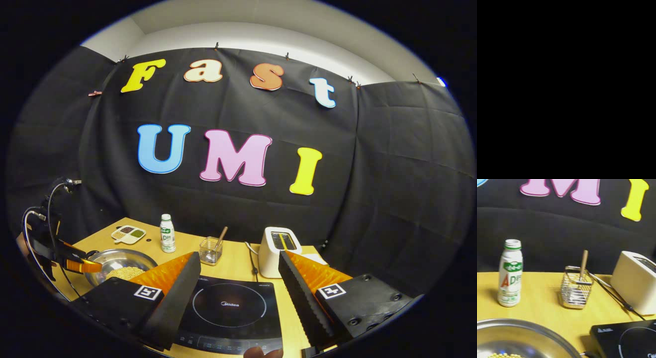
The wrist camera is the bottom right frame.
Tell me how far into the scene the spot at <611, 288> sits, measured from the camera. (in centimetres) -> About 74.3 cm.
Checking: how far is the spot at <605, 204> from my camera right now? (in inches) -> Around 31.8 in.
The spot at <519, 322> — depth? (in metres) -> 0.336 m from the camera.
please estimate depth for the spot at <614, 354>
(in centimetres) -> 33.9 cm or so.
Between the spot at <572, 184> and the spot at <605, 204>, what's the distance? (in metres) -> Just about 0.181 m.
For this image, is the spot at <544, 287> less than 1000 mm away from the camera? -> yes
